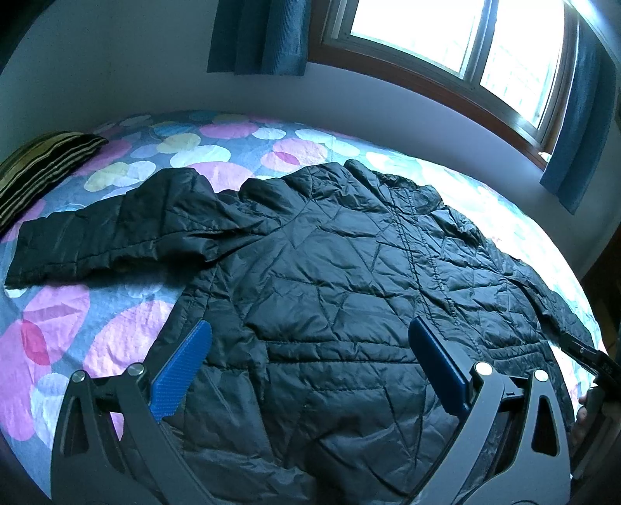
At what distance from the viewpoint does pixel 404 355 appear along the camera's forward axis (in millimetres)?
178

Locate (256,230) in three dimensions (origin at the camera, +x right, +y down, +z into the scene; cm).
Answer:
(-5.8, -2.5, 25.6)

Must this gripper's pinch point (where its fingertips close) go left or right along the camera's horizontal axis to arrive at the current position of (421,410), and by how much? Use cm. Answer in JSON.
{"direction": "right", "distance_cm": 7.9}

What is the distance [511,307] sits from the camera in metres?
0.272

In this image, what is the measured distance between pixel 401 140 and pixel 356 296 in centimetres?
66.4

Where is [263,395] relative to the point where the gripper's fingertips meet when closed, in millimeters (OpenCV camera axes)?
(-31, 59, 7)

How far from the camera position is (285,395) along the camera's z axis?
0.448 feet

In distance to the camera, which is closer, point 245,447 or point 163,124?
point 245,447

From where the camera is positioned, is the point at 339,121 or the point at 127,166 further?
the point at 339,121

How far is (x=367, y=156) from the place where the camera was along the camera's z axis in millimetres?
537

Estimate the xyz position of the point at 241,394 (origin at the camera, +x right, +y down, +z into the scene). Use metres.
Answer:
(-0.045, 0.094, 0.135)

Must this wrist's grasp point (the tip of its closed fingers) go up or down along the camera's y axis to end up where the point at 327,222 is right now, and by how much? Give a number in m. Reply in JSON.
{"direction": "up", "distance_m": 0.074}

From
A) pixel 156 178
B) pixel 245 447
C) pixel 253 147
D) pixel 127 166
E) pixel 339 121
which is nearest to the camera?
pixel 245 447

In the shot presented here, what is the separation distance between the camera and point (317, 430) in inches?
4.71

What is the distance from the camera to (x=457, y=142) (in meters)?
0.662

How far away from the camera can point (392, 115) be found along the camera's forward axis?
0.642 m

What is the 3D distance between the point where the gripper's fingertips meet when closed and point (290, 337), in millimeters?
55

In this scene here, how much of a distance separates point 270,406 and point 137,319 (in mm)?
145

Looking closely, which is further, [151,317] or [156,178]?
[156,178]

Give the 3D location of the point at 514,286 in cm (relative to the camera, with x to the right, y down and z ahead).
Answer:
(35.9, 5.8, 30.5)

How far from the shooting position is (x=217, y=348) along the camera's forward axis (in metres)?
0.158

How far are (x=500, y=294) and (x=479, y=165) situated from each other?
664 millimetres

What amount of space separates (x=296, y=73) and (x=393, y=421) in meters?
0.775

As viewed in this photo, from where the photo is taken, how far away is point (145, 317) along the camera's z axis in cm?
17.9

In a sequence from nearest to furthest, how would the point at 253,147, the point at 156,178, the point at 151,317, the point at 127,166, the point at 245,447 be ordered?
1. the point at 245,447
2. the point at 151,317
3. the point at 156,178
4. the point at 127,166
5. the point at 253,147

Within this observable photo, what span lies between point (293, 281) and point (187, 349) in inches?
5.75

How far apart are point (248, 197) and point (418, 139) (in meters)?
0.643
